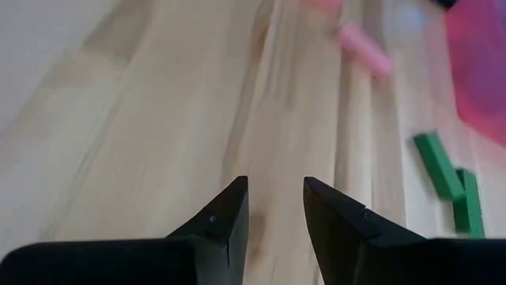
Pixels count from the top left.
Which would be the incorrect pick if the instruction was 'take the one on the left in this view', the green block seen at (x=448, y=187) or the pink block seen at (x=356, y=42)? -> The green block.
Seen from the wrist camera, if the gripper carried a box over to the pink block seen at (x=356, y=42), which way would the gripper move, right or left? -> Right.
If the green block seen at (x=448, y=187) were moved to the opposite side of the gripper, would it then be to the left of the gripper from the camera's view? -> Yes.
